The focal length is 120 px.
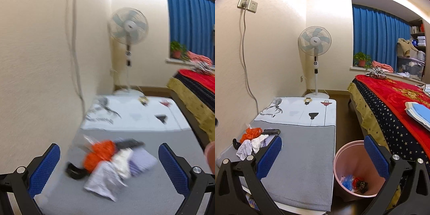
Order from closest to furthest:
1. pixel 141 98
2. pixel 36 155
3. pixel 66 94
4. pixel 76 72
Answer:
pixel 36 155, pixel 66 94, pixel 76 72, pixel 141 98

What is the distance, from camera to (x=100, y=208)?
216 mm

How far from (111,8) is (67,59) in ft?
4.841

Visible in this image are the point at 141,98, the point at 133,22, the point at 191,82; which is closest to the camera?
the point at 141,98

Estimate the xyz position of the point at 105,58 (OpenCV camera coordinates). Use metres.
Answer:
(-0.018, -0.452, 1.071)

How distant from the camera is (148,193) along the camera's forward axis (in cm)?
24.2

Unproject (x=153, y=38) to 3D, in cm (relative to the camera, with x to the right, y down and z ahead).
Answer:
(61.1, -91.8, 138.4)

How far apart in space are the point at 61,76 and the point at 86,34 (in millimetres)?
305

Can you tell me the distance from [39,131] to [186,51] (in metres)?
2.291

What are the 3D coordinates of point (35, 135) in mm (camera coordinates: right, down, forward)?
(-160, 61, 238)

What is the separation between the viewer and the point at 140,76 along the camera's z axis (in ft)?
5.434

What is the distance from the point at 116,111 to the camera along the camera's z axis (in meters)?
0.620

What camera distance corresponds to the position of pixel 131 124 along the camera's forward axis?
51.8 cm

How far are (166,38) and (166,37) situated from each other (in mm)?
14

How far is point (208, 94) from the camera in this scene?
573 mm

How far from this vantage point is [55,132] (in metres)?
0.320

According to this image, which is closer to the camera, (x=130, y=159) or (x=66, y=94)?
(x=130, y=159)

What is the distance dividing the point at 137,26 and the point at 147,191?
1.400 metres

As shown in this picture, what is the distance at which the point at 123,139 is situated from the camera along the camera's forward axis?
43.1 cm

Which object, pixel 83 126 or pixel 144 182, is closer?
pixel 144 182

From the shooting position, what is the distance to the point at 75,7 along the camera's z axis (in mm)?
353

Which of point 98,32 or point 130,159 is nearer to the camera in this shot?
point 130,159

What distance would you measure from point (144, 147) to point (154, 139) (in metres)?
0.060
